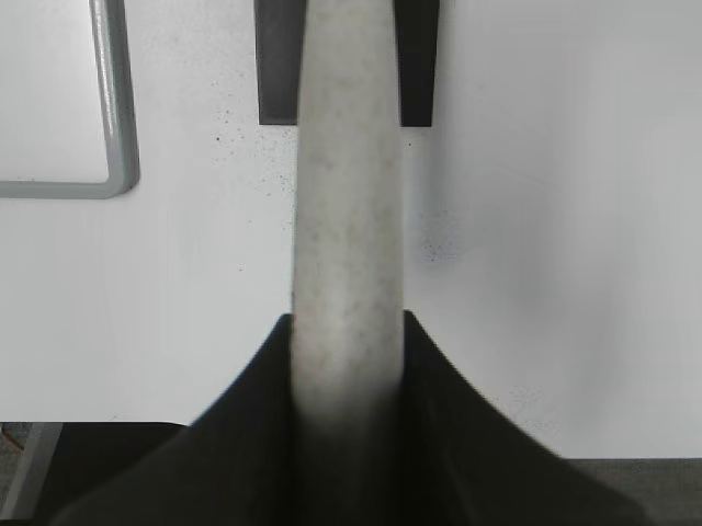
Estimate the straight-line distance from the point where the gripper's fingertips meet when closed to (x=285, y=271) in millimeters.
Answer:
147

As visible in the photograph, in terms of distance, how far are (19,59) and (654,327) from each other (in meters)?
0.323

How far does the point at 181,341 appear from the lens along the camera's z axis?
27.6cm

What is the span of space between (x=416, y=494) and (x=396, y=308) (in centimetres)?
2.7

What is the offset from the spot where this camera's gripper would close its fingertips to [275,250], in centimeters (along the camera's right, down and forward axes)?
(-3.6, -2.2, 14.0)

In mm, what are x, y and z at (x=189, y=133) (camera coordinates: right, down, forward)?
(-73, -49, 240)

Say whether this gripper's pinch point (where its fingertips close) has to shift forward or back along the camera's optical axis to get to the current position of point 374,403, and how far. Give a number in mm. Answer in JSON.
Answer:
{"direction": "back", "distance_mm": 41}

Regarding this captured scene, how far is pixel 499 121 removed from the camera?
24.3cm

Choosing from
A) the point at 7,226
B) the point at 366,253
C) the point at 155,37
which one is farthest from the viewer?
the point at 7,226

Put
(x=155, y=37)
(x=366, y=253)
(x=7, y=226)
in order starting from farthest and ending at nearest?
1. (x=7, y=226)
2. (x=155, y=37)
3. (x=366, y=253)

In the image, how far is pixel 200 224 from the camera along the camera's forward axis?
0.255 metres

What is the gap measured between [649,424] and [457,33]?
0.781 feet

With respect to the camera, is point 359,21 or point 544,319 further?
point 544,319

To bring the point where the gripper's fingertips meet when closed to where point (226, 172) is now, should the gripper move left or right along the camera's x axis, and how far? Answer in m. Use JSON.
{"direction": "left", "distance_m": 0.057}

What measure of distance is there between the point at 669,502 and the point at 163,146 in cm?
120.9

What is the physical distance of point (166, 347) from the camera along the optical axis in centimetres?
27.7

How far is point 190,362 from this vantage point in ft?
0.919

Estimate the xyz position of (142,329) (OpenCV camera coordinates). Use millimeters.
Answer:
(-106, 44, 273)

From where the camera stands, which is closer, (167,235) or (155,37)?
(155,37)

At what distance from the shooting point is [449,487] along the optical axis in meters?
0.061

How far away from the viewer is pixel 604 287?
0.273 metres

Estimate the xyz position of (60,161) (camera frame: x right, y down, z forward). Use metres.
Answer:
(-0.128, -0.036, 0.238)

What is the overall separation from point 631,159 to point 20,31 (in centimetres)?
26.9

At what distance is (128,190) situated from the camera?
0.248 meters

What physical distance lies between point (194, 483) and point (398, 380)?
35 mm

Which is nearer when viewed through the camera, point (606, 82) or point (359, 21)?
point (359, 21)

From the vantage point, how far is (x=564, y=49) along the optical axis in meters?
0.233
